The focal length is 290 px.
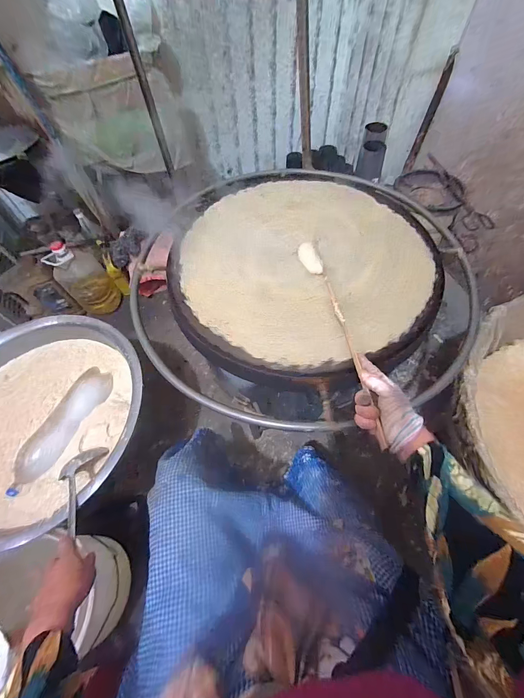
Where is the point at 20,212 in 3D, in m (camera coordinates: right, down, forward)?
(-1.071, -0.612, 1.313)

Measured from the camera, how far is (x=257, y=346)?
0.59m

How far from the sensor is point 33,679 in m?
0.34

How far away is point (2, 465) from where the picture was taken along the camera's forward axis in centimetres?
71.9

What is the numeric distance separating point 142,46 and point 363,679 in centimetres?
140.7

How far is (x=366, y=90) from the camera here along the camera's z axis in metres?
1.22

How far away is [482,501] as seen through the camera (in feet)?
1.11

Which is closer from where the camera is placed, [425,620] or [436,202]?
[425,620]

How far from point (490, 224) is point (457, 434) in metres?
0.86

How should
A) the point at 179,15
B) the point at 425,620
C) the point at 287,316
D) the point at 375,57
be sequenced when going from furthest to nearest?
the point at 375,57 → the point at 179,15 → the point at 287,316 → the point at 425,620

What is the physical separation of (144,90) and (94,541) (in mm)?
1100

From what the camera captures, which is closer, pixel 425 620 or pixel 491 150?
pixel 425 620

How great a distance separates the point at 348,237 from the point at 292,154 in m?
1.13

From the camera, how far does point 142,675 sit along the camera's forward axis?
39.1 cm

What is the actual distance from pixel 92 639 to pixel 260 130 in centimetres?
188.1

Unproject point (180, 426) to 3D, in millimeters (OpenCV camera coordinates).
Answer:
(-296, 279, 1090)

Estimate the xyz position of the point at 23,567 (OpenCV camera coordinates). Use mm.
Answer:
(-463, 425, 600)

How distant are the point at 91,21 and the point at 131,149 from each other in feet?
1.00

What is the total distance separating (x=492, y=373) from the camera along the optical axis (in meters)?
0.73

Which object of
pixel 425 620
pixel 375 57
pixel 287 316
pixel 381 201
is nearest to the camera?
pixel 425 620

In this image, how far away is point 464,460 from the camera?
1.929 feet

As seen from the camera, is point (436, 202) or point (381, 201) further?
point (436, 202)

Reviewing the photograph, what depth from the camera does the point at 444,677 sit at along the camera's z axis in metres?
0.33
